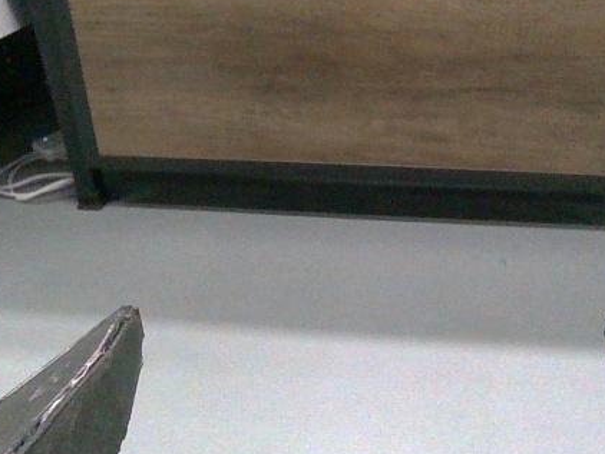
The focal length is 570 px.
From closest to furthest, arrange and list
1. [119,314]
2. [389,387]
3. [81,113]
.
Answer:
[119,314] < [389,387] < [81,113]

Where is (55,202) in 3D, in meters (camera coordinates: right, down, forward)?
(-0.505, -0.051, 1.182)

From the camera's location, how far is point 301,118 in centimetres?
94.4

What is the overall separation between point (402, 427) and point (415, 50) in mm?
537

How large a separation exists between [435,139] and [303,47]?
0.862 feet

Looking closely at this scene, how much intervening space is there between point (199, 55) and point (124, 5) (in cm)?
13.6

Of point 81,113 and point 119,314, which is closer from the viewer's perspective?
point 119,314

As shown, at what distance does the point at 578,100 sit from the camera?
0.86 m

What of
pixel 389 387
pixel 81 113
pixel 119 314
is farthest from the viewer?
pixel 81 113

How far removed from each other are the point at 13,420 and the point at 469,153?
93.4 centimetres

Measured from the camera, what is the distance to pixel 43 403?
7.6cm

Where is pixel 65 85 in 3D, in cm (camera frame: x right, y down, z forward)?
(-40.7, -24.5, 98.1)

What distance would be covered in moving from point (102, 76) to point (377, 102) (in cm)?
45.9

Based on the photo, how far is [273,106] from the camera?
93.9cm

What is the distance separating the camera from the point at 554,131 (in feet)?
2.94

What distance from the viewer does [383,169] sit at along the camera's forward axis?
0.98 meters

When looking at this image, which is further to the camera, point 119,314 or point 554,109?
point 554,109

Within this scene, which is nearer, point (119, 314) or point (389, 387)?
point (119, 314)

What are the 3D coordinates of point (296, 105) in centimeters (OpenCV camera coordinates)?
(-1.0, -20.1, 93.1)

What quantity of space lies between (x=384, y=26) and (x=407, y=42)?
0.140 ft

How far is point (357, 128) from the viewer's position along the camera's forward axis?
0.94m

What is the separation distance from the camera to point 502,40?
827 mm

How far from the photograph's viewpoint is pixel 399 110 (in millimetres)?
911
